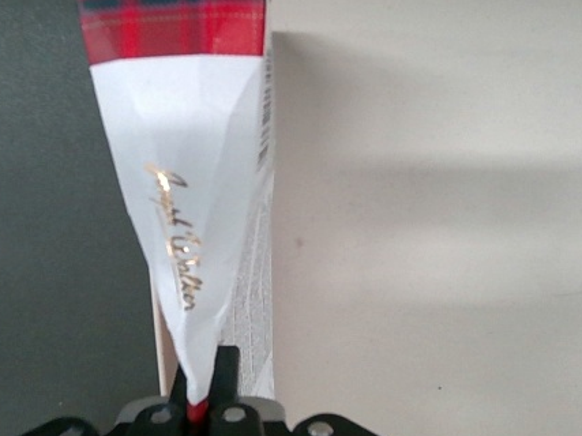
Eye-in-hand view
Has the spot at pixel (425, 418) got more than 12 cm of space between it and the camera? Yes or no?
yes
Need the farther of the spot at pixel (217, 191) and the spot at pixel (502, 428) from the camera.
The spot at pixel (502, 428) is further.
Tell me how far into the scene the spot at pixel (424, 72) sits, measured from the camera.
It's about 23.7 cm away.
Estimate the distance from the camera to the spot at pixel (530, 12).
Estimated at 23.5 cm.
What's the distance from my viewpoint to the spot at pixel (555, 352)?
I'd say 26.6 cm.
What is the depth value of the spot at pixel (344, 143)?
24.2 cm from the camera.
